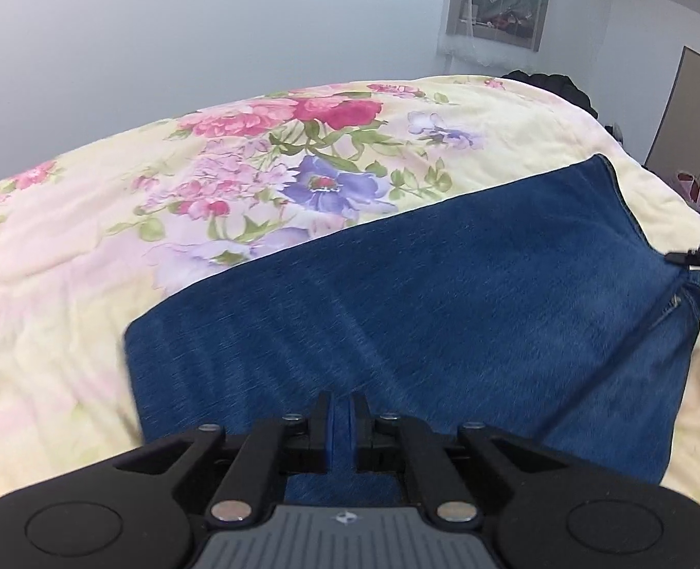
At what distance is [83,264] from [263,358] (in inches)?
8.12

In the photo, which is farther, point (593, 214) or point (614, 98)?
point (614, 98)

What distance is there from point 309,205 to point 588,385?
278mm

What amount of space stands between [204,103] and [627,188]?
1.568 m

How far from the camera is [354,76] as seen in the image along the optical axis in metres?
1.673

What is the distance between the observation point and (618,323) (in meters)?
0.244

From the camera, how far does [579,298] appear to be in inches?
10.60

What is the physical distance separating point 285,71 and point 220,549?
178.9cm

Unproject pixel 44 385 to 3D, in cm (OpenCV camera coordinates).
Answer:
(-22.1, 6.9, 20.4)

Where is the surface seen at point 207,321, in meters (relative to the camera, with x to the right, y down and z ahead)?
(-0.091, 0.023, 0.232)

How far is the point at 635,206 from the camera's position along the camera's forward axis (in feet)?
1.352

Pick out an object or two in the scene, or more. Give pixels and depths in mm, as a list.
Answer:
- folded blue pants [446,299]: 263 mm
- plain grey wall [189,32]: 1200 mm

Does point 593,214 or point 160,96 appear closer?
point 593,214

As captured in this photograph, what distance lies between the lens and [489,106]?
1.790 ft

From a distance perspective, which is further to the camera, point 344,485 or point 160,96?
point 160,96

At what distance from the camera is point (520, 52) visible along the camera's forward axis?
6.579 feet

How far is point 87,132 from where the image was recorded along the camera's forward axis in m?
1.248

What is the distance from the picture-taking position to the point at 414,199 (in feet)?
1.227
